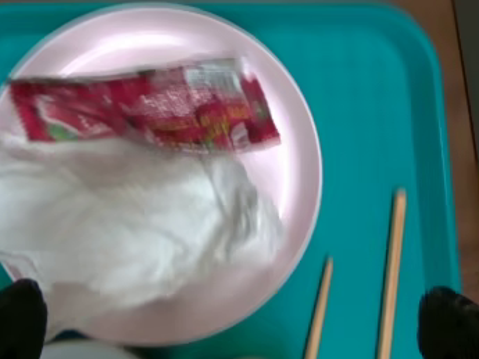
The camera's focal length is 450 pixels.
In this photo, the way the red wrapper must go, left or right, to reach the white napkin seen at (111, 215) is left.
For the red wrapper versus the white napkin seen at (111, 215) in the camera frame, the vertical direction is up.
